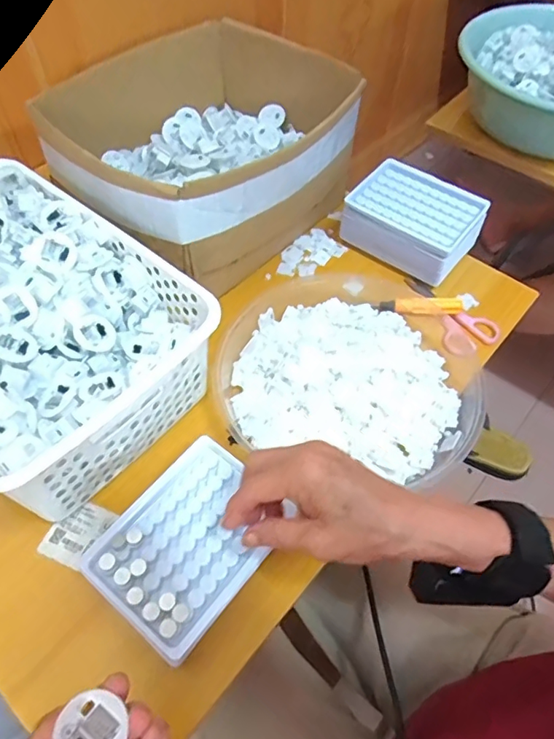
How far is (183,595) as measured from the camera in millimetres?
355

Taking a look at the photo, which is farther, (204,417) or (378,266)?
(378,266)

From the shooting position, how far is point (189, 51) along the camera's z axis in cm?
60.8

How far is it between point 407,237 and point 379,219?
0.120ft

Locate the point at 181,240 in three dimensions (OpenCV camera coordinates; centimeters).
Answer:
(-8.5, -11.5, 46.3)

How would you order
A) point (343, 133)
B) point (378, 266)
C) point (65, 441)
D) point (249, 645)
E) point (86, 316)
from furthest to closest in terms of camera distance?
point (378, 266) > point (343, 133) > point (86, 316) > point (249, 645) > point (65, 441)

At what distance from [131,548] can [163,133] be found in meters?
0.472

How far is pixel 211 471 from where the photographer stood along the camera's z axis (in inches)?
16.10

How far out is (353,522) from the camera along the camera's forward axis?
0.300 metres

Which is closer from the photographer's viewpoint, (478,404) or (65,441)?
(65,441)

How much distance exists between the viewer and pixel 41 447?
0.341m

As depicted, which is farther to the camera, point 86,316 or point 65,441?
point 86,316

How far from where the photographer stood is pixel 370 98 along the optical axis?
1.284 meters

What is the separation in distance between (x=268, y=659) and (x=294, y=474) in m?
0.217

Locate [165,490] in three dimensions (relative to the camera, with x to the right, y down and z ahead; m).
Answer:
(-0.085, 0.093, 0.399)

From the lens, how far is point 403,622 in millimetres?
455

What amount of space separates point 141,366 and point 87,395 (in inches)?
1.80

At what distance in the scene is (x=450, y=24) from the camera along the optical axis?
1175 mm

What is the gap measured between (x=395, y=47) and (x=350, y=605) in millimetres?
1201

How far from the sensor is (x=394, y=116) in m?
1.323

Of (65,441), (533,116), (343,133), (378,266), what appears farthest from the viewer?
(533,116)

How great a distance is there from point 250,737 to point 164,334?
12.55 inches

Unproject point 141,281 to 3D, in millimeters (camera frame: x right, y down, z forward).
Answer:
(-118, -76, 452)
